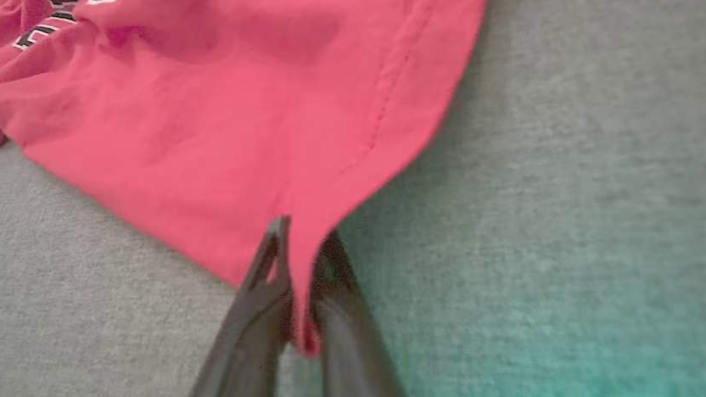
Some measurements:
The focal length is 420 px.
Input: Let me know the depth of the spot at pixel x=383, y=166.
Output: That's 0.097 m.
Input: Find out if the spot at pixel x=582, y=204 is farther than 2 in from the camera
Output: yep
